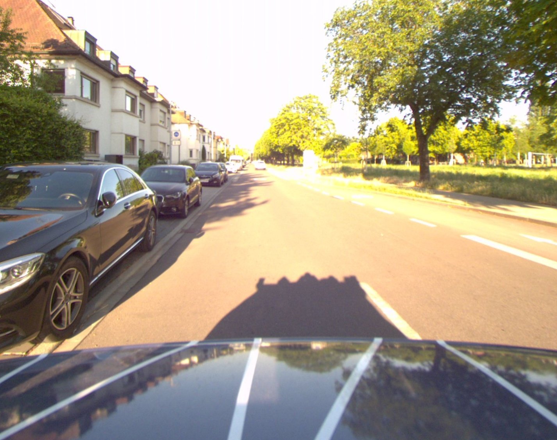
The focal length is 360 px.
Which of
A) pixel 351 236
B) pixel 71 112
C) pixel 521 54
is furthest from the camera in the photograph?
pixel 71 112

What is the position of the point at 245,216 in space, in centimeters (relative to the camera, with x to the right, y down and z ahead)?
(-105, -15, 1085)

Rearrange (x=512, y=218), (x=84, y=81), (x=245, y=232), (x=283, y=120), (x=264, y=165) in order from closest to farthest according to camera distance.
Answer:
(x=245, y=232) < (x=512, y=218) < (x=84, y=81) < (x=283, y=120) < (x=264, y=165)

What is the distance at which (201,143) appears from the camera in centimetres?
6184

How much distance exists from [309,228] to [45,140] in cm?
764

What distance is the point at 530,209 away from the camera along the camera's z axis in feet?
34.9

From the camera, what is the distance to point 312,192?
17.7 metres

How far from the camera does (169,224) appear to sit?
9370 mm

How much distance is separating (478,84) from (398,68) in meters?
3.32

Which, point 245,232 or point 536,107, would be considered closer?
point 245,232

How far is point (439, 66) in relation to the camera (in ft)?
52.0

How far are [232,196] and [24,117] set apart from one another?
913 centimetres

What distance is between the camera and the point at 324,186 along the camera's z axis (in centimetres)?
2083

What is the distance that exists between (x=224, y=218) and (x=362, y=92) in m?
11.3

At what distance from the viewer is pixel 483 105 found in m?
16.2

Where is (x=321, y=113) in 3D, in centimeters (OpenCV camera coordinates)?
(654, -1653, 5397)

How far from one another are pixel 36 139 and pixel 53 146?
41.3 inches

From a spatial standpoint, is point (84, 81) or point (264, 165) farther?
point (264, 165)

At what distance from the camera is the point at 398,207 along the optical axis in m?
12.0

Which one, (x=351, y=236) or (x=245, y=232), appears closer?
(x=351, y=236)

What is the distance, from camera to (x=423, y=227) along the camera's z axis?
28.3 ft

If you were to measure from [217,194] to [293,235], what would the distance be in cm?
968

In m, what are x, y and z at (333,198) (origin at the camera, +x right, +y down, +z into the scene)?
(2.19, -0.91, 14.84)
